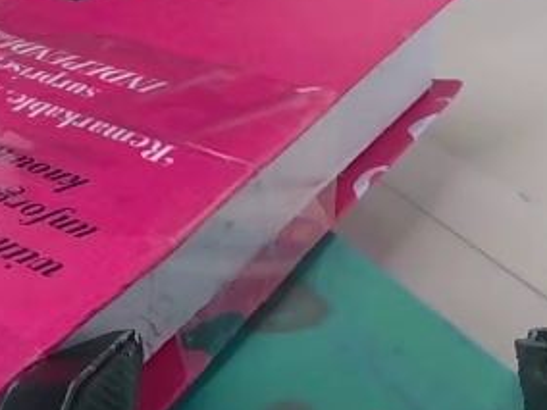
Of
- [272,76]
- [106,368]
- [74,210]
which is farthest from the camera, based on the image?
[272,76]

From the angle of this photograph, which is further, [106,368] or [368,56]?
[368,56]

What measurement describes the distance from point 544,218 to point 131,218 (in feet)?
0.335

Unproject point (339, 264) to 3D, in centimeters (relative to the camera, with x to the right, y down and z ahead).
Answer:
(1.4, 1.2, 15.5)

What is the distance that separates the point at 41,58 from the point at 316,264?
2.74 inches

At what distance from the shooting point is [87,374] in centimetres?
7.7

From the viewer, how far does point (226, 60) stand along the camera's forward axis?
0.482ft

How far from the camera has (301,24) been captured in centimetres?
15.9

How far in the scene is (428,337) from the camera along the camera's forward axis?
136 millimetres

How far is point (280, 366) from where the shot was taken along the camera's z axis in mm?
131

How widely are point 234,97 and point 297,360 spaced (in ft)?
0.155

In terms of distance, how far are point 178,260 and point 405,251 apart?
0.220 feet

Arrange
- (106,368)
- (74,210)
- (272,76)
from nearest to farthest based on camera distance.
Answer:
(106,368) < (74,210) < (272,76)

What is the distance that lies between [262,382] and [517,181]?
3.51 inches

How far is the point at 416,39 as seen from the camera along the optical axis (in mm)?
159

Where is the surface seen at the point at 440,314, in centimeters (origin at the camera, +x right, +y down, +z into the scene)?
(3.1, 2.1, 14.3)

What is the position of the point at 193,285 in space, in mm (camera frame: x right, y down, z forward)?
(-12, 12, 112)

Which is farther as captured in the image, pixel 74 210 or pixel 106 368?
pixel 74 210

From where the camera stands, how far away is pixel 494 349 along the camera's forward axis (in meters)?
0.134

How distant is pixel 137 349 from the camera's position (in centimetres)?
9.1

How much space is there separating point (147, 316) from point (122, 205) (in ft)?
0.058

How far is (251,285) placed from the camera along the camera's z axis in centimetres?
12.8

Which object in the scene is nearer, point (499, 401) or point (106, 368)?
point (106, 368)
